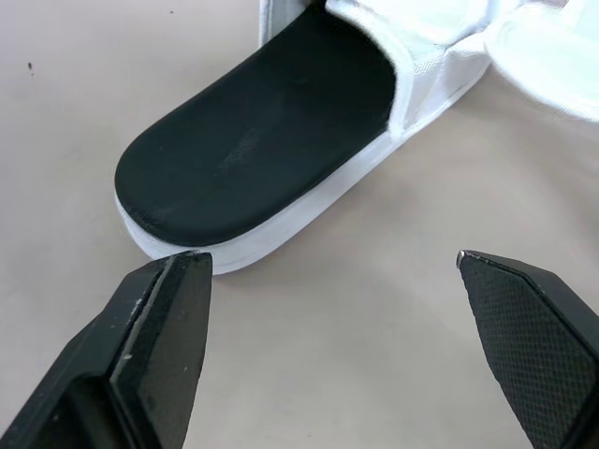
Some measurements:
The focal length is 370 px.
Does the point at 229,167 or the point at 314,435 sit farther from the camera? point at 229,167
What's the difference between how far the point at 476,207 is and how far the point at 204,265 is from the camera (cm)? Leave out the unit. 6.3
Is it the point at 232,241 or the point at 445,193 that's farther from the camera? point at 445,193
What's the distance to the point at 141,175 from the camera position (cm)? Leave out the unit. 13.6
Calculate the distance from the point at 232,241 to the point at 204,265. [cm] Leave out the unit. 3.8
